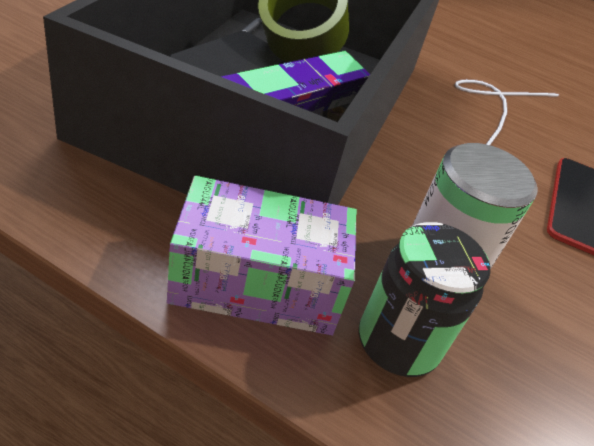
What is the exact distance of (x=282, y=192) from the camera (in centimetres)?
47.6

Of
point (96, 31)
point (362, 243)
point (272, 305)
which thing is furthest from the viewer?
point (362, 243)

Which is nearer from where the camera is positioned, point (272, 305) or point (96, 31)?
point (272, 305)

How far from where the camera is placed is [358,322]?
455mm

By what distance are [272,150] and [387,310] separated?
15.3cm

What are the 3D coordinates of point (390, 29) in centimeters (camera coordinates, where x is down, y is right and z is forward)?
(-24.5, 11.9, 74.0)

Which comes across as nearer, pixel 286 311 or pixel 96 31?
pixel 286 311

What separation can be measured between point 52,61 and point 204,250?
8.99 inches

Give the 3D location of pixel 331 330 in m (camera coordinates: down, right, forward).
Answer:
(0.080, 0.026, 0.436)

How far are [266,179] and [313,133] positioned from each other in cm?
6.5

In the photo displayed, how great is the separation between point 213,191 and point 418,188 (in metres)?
0.244

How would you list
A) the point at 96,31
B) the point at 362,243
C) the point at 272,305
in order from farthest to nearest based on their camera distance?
the point at 362,243
the point at 96,31
the point at 272,305

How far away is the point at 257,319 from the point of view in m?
0.435

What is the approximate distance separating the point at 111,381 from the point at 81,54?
2.499 feet

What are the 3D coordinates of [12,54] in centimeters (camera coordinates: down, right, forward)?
(-18.0, -30.5, 62.5)

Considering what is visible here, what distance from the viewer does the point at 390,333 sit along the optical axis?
0.398 m

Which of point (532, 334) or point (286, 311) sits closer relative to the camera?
point (286, 311)

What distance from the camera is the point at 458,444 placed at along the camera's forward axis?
1.300 ft

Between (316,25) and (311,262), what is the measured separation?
0.473 m

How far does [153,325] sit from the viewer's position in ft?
1.370

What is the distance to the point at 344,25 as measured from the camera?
0.632 metres

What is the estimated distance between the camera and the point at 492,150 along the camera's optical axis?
462mm

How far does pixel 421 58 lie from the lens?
803mm
